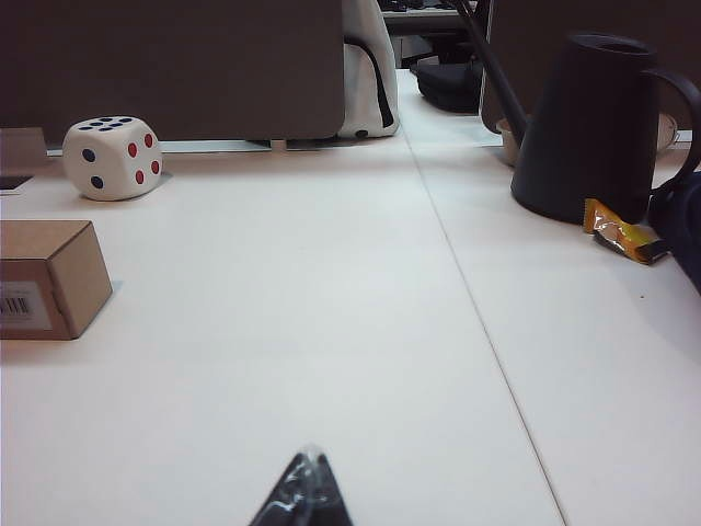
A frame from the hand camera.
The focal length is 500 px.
Not the pixel distance, the real one: how far is the black jug at pixel (592, 121) from the point at (126, 79)? [inches] Leave out the unit.
23.6
Not the pixel distance, the real one: how far is the point at (100, 421) from the point at (11, 445)? [inches] Leave out the unit.
1.8
Not the pixel distance, the real one: how far is the point at (300, 89) from the point at (78, 324)? [inches] Leave out the unit.
18.2
